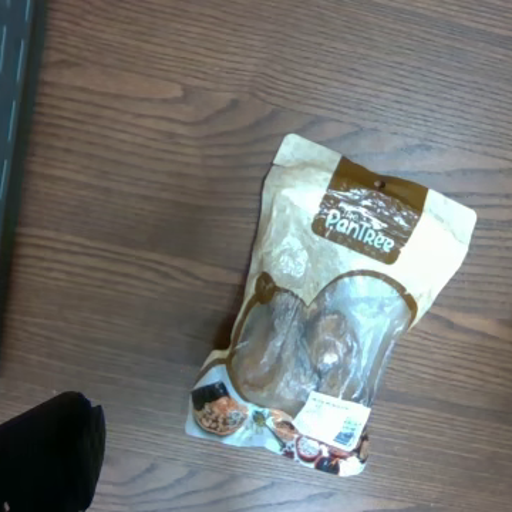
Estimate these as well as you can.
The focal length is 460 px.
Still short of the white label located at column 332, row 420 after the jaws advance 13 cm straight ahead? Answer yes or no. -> Yes.
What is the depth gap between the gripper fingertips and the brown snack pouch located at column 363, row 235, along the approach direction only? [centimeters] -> ~23.5 cm.
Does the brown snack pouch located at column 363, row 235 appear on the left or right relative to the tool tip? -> Right.
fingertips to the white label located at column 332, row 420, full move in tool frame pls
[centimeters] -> Right 1.0 cm / down 17.6 cm / forward 17.3 cm.
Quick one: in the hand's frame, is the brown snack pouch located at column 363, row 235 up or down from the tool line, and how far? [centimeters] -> Down 6.0 cm.
